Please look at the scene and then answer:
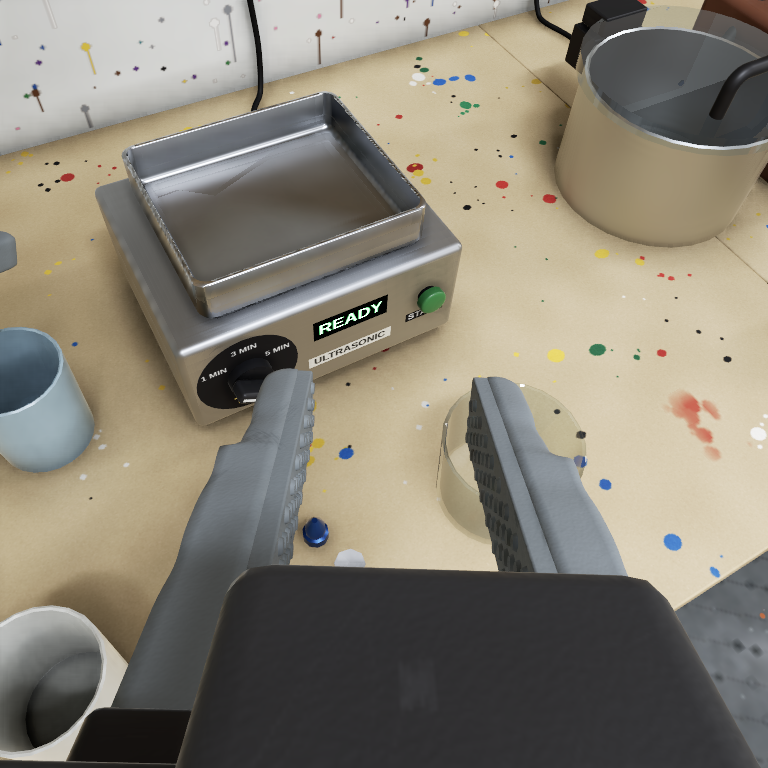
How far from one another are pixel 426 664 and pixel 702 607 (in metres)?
1.49

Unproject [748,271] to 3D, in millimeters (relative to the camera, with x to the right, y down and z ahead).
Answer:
(336, -104, 649)

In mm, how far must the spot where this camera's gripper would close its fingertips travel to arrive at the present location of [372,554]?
331

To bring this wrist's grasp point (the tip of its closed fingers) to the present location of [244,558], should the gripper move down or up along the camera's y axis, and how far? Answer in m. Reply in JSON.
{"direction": "down", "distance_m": 0.020}

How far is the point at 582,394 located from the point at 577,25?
14.50 inches

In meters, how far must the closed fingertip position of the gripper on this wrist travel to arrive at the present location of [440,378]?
0.40

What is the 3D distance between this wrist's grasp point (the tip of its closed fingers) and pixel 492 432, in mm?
35

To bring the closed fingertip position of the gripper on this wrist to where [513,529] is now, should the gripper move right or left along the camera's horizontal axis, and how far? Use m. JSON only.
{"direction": "right", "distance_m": 0.020}

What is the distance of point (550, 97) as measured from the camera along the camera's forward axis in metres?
0.79

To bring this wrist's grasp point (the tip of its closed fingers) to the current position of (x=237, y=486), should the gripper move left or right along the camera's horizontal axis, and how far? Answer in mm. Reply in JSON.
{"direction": "left", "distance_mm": 26}

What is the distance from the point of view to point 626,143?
596 mm

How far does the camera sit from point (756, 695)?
4.131ft

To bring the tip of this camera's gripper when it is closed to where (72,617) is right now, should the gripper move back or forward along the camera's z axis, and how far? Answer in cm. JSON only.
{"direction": "forward", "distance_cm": 20.7}

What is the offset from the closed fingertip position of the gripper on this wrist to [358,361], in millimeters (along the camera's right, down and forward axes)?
(-22, -23, 402)

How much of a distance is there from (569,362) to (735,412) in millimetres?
135

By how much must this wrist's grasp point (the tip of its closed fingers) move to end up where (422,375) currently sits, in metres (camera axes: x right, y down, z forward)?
(0.029, -0.012, 0.397)

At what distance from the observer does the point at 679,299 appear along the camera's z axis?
2.051 feet

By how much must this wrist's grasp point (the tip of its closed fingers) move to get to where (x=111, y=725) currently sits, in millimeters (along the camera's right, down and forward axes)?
(-29, 29, -98)

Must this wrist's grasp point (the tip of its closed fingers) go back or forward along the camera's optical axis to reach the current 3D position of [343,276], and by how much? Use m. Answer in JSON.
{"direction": "forward", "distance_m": 0.319}

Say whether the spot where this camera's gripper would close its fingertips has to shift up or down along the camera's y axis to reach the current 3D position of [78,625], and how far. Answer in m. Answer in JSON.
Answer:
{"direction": "down", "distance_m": 0.128}
